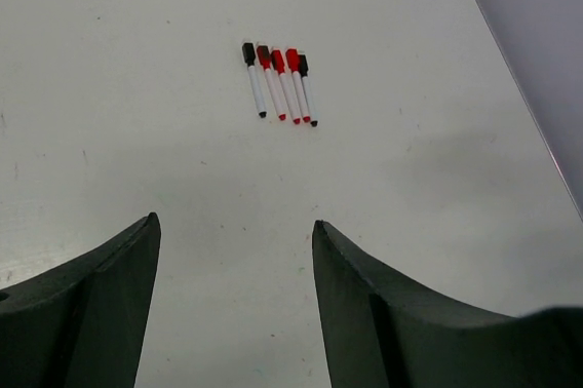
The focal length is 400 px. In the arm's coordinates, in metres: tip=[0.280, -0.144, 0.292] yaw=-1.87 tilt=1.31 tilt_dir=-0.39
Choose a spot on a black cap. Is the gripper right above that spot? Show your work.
Black cap: pixel (248, 48)
Where the gripper would land: (148, 303)
Gap right in the picture ≈ 0.088 m
Gap up in the picture ≈ 0.323 m
Picture right, in the arm's axes = (cos(yaw), sin(yaw)) = (cos(-1.87), sin(-1.87)) = (-0.295, -0.956)
Picture up, in the arm's axes = (-sin(yaw), cos(yaw)) = (0.956, -0.295)
Move = gap right × picture right + gap up × picture up = 0.088 × (-0.295, -0.956) + 0.323 × (0.956, -0.295) = (0.283, -0.179) m
New position = tip + move = (0.280, -0.144) + (0.283, -0.179) = (0.563, -0.323) m
Length of the move = √(0.283² + (-0.179)²) = 0.335 m
Lined up (within 0.02 m)? 0.335 ≥ 0.02, so no
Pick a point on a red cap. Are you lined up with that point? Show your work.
Red cap: pixel (292, 53)
Where the gripper would land: (148, 303)
Gap right in the picture ≈ 0.150 m
Gap up in the picture ≈ 0.333 m
Picture right, in the arm's axes = (cos(yaw), sin(yaw)) = (cos(-1.87), sin(-1.87)) = (-0.295, -0.956)
Picture up, in the arm's axes = (-sin(yaw), cos(yaw)) = (0.956, -0.295)
Move = gap right × picture right + gap up × picture up = 0.150 × (-0.295, -0.956) + 0.333 × (0.956, -0.295) = (0.274, -0.242) m
New position = tip + move = (0.280, -0.144) + (0.274, -0.242) = (0.554, -0.386) m
Length of the move = √(0.274² + (-0.242)²) = 0.366 m
Lined up (within 0.02 m)? 0.366 ≥ 0.02, so no
